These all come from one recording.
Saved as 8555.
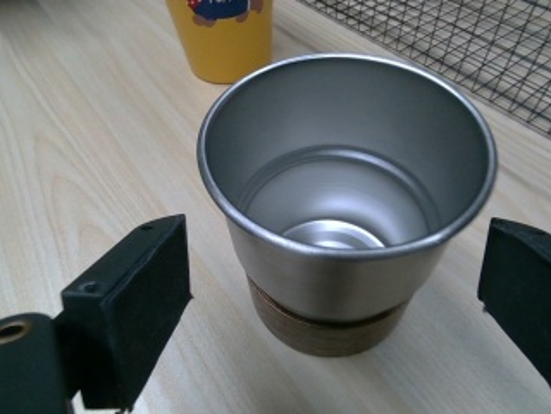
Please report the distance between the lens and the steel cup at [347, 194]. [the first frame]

roughly 15.8 cm

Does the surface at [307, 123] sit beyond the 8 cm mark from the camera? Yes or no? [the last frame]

yes

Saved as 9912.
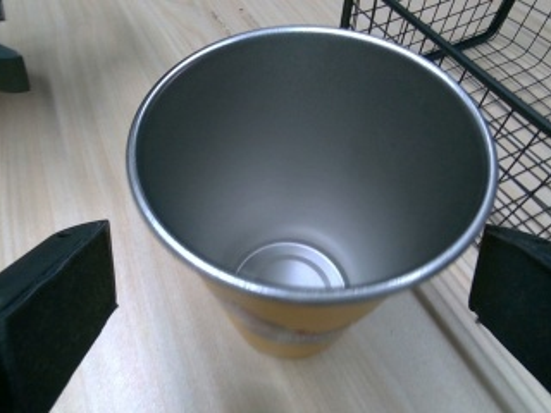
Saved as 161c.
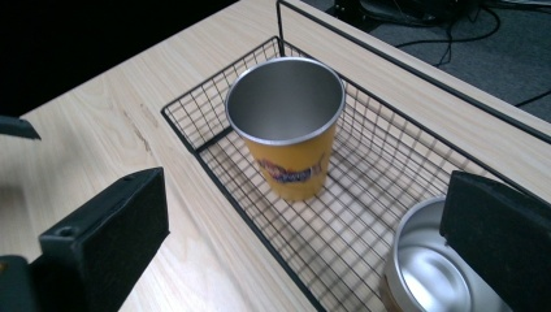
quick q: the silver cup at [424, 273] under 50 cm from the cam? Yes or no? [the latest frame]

yes

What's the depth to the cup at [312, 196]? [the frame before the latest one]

roughly 16.2 cm

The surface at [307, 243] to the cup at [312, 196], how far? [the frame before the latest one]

roughly 3.0 cm

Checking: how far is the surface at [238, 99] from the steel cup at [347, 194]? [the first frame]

roughly 6.4 cm

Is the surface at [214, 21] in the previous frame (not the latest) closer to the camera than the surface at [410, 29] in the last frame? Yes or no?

yes

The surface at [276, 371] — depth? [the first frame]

roughly 14.3 cm

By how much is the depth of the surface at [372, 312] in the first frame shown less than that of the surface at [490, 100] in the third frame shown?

20.4 cm

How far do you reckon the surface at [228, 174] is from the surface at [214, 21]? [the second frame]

roughly 22.6 cm

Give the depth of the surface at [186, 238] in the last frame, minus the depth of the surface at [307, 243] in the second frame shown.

8.9 cm

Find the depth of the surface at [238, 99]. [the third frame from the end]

roughly 11.8 cm

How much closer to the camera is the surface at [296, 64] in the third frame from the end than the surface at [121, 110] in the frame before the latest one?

13.0 cm

